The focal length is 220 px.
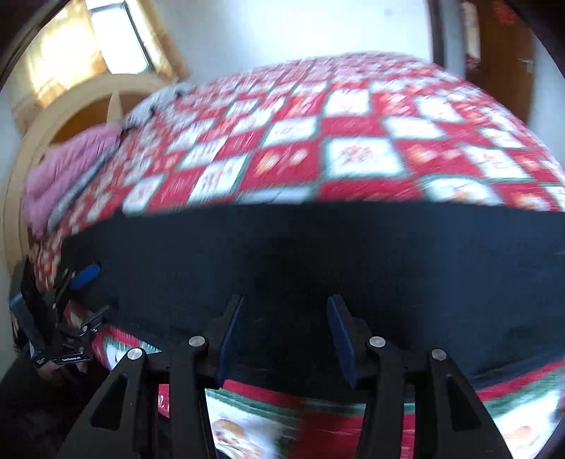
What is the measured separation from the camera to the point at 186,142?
425 millimetres

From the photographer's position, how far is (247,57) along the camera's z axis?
5.256ft

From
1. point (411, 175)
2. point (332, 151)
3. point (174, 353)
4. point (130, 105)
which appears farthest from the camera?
point (130, 105)

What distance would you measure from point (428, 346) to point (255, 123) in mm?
424

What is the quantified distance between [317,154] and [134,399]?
27.2 cm

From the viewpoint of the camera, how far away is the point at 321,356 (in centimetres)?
12.7

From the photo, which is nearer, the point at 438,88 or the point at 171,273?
the point at 171,273

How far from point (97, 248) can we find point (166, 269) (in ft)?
0.711

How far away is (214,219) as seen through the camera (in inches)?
8.63

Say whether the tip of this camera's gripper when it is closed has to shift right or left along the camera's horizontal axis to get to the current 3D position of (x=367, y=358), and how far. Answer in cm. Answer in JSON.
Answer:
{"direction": "right", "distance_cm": 3.0}

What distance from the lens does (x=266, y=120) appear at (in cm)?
37.2

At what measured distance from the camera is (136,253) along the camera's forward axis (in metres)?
0.236

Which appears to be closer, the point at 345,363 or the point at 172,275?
the point at 345,363

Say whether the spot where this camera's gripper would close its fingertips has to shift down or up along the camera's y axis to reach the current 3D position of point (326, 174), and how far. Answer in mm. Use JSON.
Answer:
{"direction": "up", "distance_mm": 108}

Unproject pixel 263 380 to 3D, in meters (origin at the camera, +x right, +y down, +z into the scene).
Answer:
(-0.014, 0.094, 0.128)

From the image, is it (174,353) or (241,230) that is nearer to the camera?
(174,353)

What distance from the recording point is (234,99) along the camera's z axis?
568mm

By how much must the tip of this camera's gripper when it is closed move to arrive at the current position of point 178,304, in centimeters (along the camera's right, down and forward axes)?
(-9.8, 2.0, 4.9)

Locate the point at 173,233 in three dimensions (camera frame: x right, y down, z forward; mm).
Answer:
(-127, -10, 229)

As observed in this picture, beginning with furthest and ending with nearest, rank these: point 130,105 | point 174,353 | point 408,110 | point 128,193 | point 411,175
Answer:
point 130,105 → point 128,193 → point 408,110 → point 411,175 → point 174,353

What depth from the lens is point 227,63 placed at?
1653mm

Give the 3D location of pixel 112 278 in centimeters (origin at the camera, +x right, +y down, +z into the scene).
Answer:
(-23.4, 4.8, 22.8)

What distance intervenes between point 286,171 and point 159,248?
173mm

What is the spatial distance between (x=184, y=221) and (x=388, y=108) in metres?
0.386

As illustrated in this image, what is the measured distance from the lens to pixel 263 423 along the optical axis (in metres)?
0.111

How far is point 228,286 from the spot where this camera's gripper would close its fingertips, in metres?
0.064

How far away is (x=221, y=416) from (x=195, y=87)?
1.647 metres
